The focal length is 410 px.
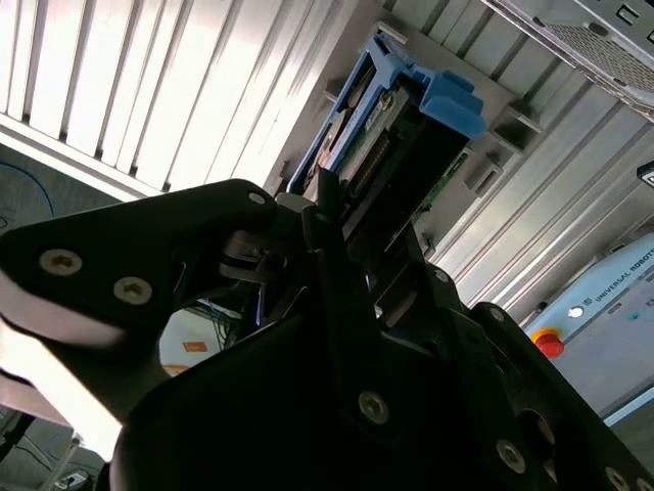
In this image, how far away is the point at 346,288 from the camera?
0.295 feet

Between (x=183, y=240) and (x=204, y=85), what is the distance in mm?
358

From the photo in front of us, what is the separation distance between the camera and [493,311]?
4.75 inches

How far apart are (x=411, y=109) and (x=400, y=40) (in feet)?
0.80

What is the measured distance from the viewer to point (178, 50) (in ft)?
1.25

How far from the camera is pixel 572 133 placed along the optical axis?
398 millimetres

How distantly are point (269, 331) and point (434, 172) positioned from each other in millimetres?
73

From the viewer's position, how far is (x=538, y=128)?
35.5 cm

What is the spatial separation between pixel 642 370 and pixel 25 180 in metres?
1.72

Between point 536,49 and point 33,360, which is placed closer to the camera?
point 33,360

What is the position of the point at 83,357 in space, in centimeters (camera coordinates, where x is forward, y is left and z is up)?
(6.7, 4.1, -1.9)

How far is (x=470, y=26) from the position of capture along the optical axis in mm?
355

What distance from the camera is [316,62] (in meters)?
0.38

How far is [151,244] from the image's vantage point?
0.08 m

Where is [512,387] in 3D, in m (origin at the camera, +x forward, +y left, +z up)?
(0.103, -0.048, -0.037)

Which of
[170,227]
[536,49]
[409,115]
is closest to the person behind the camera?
[170,227]

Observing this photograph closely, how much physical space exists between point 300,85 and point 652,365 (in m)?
0.56

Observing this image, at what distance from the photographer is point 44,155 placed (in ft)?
1.46

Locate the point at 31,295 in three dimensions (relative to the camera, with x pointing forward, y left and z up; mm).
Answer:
(63, 46, -8)

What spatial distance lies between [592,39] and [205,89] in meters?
0.32

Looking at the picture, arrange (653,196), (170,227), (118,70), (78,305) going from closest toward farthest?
(78,305) → (170,227) → (118,70) → (653,196)

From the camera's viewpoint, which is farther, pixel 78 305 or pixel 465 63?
pixel 465 63

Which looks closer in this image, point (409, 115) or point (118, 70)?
point (409, 115)
